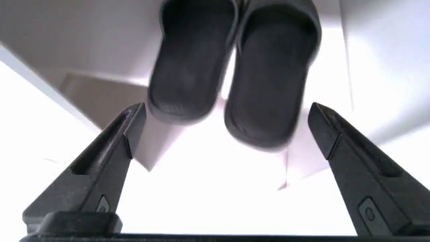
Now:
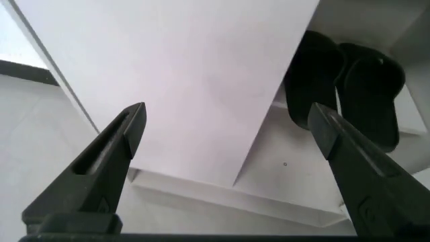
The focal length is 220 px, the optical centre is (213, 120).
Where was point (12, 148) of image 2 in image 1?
out of view
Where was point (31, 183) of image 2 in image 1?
out of view
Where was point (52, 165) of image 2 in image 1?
out of view
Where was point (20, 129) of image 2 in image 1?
out of view
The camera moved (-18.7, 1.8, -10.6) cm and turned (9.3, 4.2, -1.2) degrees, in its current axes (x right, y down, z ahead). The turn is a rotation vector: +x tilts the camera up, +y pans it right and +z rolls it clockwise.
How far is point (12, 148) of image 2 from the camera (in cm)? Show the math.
In image 1: out of view, so can't triangulate
Depth ≈ 66.2 cm
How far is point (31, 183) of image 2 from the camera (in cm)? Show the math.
In image 1: out of view, so can't triangulate
Depth ≈ 60.6 cm
